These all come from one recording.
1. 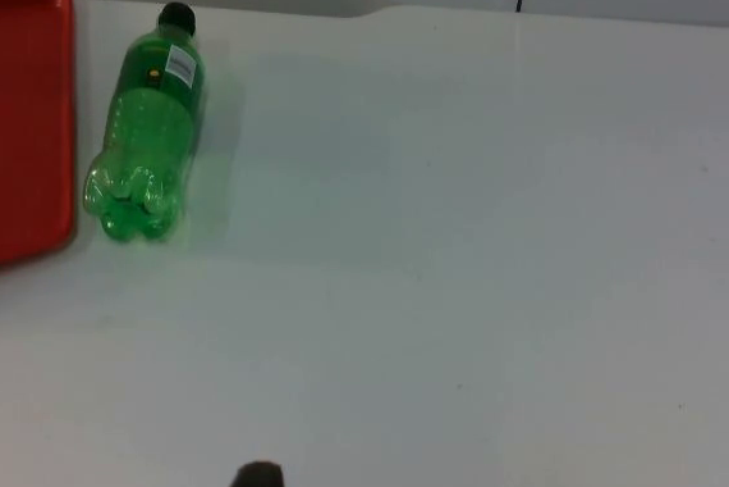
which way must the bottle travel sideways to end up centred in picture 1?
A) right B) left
A
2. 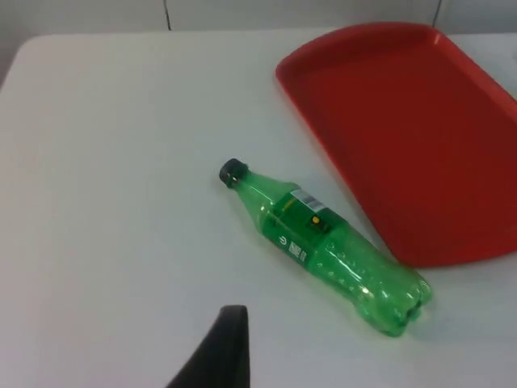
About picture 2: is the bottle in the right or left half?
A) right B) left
A
